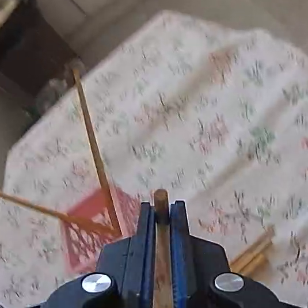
Figure out the depth difference between pixel <134, 27> and the closer pixel <202, 182>
I need it in mm. Number only.
830
Looking at this photo, what's the depth of pixel <244, 208> in mm? Number only.
363
Tell me the distance from the viewpoint to pixel <210, 173>. I need it in mm. Number only.
406
Which lies at the greater depth: pixel <256, 223> or pixel <60, 225>?
pixel <60, 225>
Is the separation between pixel <284, 165> and the camera under 200 millimeters? (yes/no)
No.
distance from pixel <134, 27> to pixel <60, 225> in mm? Number only.
921
Can you estimate how far pixel <244, 208> is from pixel <256, 223> in mm? Number only.
23
